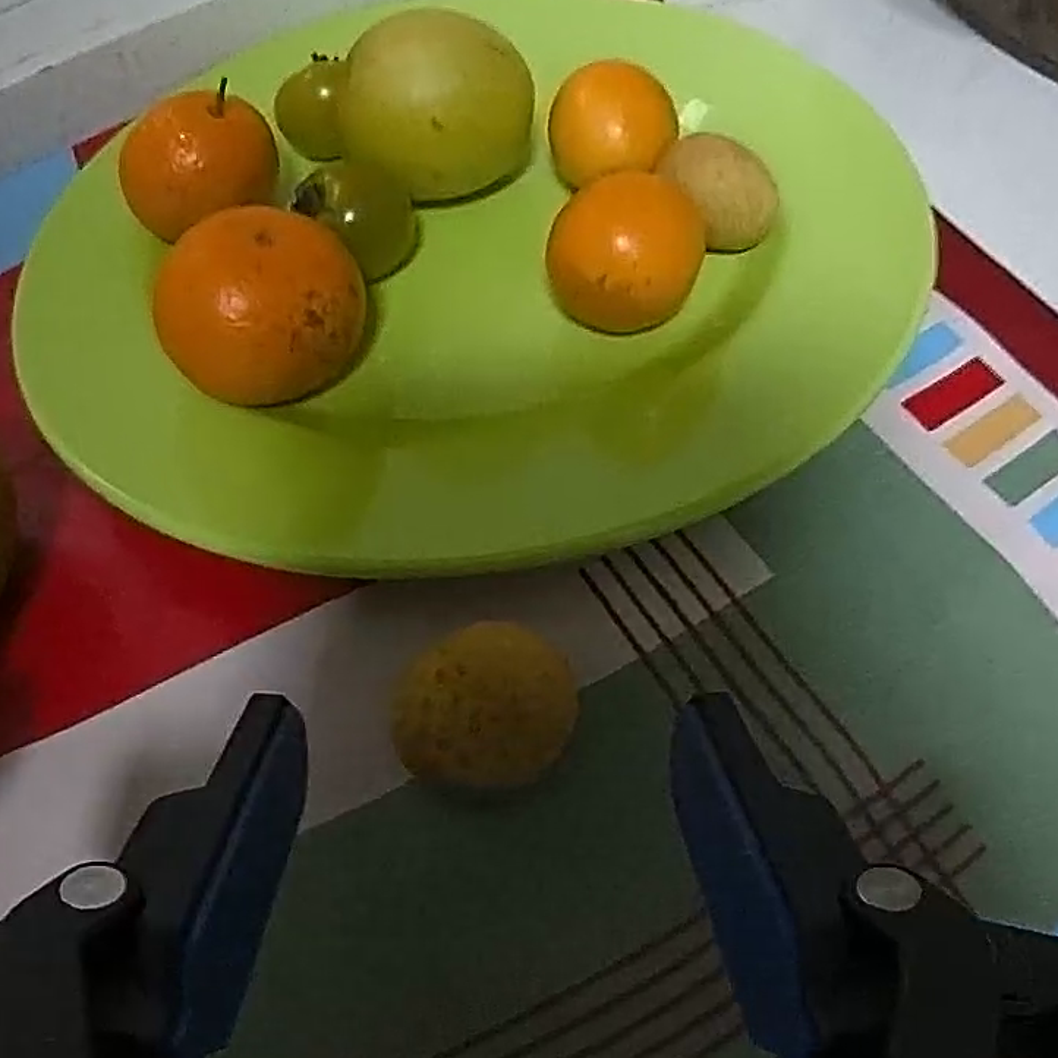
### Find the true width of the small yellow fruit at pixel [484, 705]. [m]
roughly 0.027 m

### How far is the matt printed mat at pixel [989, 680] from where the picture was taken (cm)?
roughly 13.4 cm

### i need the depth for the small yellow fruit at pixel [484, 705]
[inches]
roughly 4.8 in

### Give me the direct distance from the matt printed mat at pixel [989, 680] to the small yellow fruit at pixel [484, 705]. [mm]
roughly 87 mm

